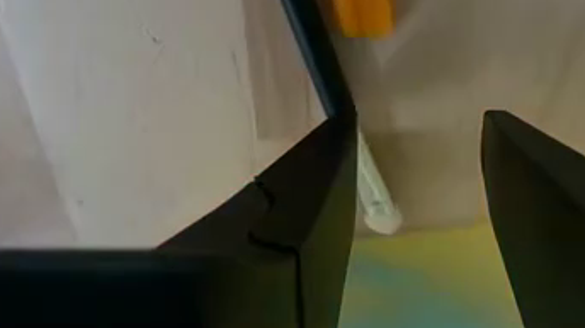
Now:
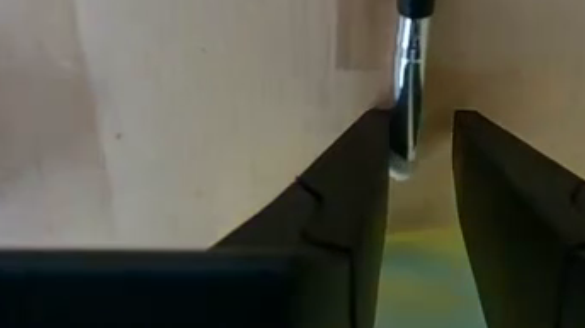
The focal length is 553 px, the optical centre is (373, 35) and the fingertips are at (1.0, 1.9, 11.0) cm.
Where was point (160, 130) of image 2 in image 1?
[115, 195]
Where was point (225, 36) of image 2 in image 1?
[159, 120]
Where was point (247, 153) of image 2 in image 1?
[191, 198]
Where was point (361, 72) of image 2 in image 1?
[282, 139]
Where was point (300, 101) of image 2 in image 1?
[233, 161]
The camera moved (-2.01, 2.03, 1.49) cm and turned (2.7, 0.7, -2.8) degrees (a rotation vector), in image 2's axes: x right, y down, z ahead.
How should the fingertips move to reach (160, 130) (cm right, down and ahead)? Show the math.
Match in image 1: (115, 195)
Lens distortion: small
With the camera's turn undone = (115, 195) rotated by (-2.7, -0.7, 2.8) degrees = (95, 211)
Parallax in y = 211 - 130 = 81 px
Pixels from centre = 211 - 35 = 176 px
Depth = (focal length * move down - pixels from centre * move ahead) / parallax = (553 * 2.03 - 176 * 1.49) / 81 = (1122.59 - 262.24) / 81 = 860.35 / 81 = 10.6 cm
Right of the camera = (x - centre x) * depth / focal length = (160 - 373) * 10.6 / 553 = -4.1 cm
Down from the camera = (y - centre y) * depth / focal length = (130 - 35) * 10.6 / 553 = 1.8 cm
Offset = (right, down, depth) - fingertips = (-4.1, 1.8, 10.6) - (1.0, 1.9, 11.0) = (-5.1, -0.1, -0.4) cm
Would the fingertips close on that exact spot? no
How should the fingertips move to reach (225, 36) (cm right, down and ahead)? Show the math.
Match in image 1: (159, 120)
Lens distortion: small
With the camera's turn undone = (159, 120) rotated by (-2.7, -0.7, 2.8) degrees = (145, 136)
Parallax in y = 136 - 36 = 100 px
Pixels from centre = 136 - 35 = 101 px
Depth = (focal length * move down - pixels from centre * move ahead) / parallax = (553 * 2.03 - 101 * 1.49) / 100 = (1122.59 - 150.49) / 100 = 972.1 / 100 = 9.7 cm
Right of the camera = (x - centre x) * depth / focal length = (225 - 373) * 9.7 / 553 = -2.6 cm
Down from the camera = (y - centre y) * depth / focal length = (36 - 35) * 9.7 / 553 = 0.0 cm
Offset = (right, down, depth) - fingertips = (-2.6, 0.0, 9.7) - (1.0, 1.9, 11.0) = (-3.6, -1.9, -1.3) cm
Would the fingertips close on that exact spot? no
